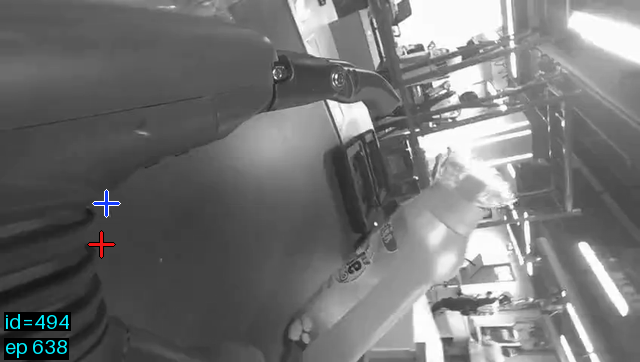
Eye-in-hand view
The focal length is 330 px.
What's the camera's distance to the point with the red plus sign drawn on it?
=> 278 millimeters.
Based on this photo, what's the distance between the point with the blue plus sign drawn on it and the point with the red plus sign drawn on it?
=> 36 millimeters.
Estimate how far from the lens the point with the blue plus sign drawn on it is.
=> 287 millimeters.
